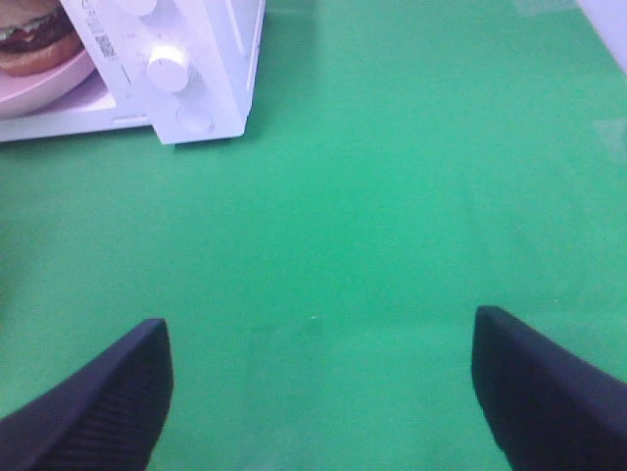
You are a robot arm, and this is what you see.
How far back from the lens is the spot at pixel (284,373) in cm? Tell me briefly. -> Roughly 36.9 cm from the viewpoint.
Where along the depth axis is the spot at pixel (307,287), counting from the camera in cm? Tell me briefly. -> Roughly 41.1 cm.
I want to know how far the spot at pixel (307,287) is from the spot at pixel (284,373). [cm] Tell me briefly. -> Just about 7.4 cm.
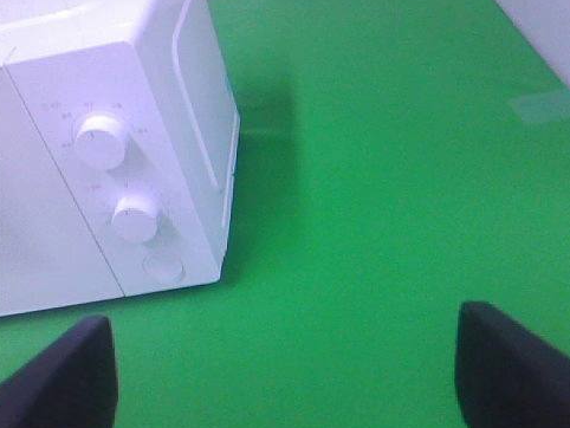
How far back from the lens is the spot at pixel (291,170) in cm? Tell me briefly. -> Roughly 65.8 cm from the viewpoint.
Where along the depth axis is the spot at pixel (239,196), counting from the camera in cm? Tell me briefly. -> Roughly 64.1 cm.
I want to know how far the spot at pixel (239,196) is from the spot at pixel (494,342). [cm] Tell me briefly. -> Just about 54.6 cm.
